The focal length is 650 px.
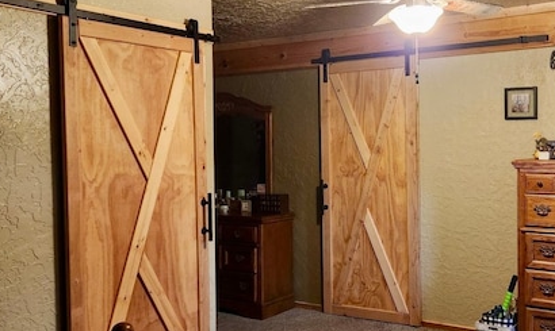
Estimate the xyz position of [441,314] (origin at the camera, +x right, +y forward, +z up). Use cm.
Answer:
(132, 512, -120)

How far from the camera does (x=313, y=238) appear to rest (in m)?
5.95

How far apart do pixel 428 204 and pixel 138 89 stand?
2507mm

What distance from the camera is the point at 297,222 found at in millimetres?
6041

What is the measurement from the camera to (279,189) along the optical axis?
615cm

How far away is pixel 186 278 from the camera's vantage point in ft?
13.7

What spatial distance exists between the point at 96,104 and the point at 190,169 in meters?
0.78

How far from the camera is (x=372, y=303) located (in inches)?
216

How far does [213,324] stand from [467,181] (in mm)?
2186

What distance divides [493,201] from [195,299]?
230 cm

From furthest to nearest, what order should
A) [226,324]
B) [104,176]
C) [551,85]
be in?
[226,324], [551,85], [104,176]

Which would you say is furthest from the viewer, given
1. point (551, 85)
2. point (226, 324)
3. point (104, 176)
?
point (226, 324)

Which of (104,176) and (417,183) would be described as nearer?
(104,176)

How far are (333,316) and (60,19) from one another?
3.40 m

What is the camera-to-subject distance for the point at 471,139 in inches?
193

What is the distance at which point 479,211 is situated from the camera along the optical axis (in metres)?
4.87

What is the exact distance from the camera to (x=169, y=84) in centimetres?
409

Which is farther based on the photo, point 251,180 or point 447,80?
point 251,180

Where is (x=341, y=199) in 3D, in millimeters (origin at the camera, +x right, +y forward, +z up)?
(567, 5691, -298)

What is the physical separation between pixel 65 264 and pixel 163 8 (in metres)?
1.66

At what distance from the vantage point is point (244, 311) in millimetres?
5752

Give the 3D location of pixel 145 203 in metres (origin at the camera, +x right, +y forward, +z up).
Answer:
(-0.77, 3.91, -0.22)
